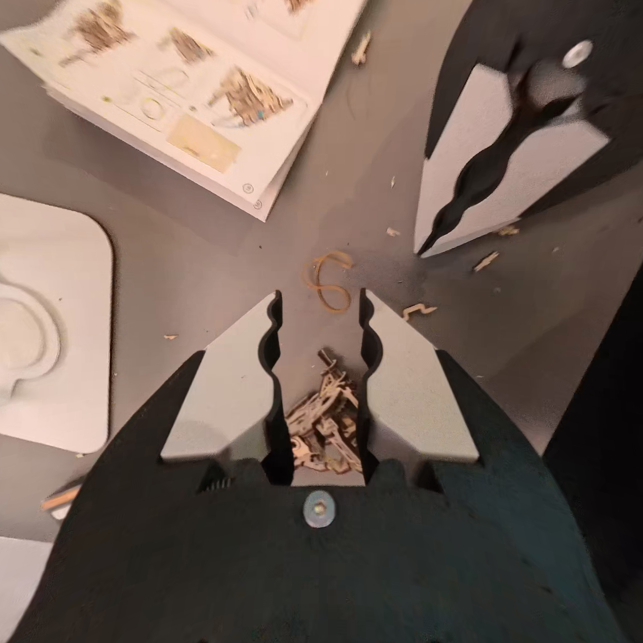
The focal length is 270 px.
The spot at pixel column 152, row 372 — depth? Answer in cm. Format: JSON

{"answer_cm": 24}

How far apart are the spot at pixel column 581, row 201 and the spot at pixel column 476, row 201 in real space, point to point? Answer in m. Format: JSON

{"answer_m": 0.10}

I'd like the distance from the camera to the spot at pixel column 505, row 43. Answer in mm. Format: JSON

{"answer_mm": 105}

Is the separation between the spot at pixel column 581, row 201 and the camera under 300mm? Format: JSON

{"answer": true}

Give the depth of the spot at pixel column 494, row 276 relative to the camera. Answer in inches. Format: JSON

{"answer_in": 8}

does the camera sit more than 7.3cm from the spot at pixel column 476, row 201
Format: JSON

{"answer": true}

